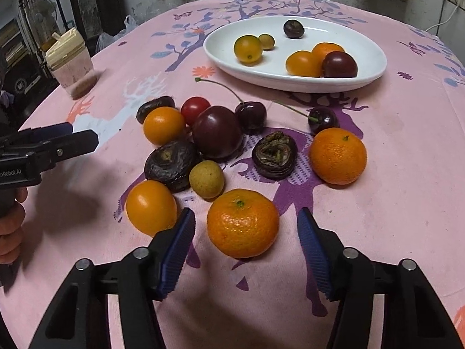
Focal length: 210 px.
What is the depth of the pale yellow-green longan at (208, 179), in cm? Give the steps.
Physical size ≈ 2.4 cm
Edge pixels: (194, 191), (221, 169)
Size in pixels = √((221 − 194)² + (191 − 169)²) = 35 px
Depth = focal length × physical size / size in pixels = 210 × 2.4 / 35 = 14.4 cm
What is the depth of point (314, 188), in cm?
14.9
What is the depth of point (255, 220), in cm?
10.8
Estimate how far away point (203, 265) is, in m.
0.12
